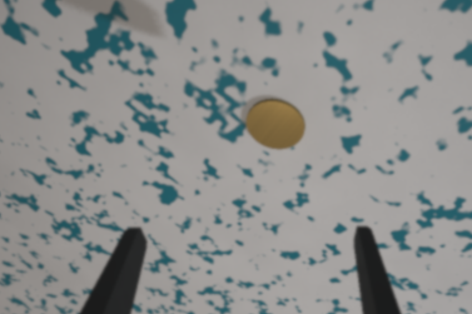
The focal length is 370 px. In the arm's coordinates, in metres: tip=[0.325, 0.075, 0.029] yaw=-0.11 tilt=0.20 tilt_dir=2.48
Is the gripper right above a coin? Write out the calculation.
Coin: pixel (276, 124)
Going straight down, the gripper lands at: (282, 121)
Gap right in the image ≈ -0.004 m
Gap up in the image ≈ -0.002 m
Image right, in the arm's axes = (cos(yaw), sin(yaw)) = (cos(-0.11), sin(-0.11)) = (0.994, -0.110)
Image up, in the arm's axes = (-sin(yaw), cos(yaw)) = (0.110, 0.994)
Move = gap right × image right + gap up × image up = -0.004 × (0.994, -0.110) + (-0.002) × (0.110, 0.994) = (-0.004, -0.002) m
Target = tip + move = (0.325, 0.075) + (-0.004, -0.002) = (0.321, 0.073) m
Length of the move = √((-0.004)² + (-0.002)²) = 0.004 m
Lined up (within 0.02 m)? 0.004 < 0.02, so yes
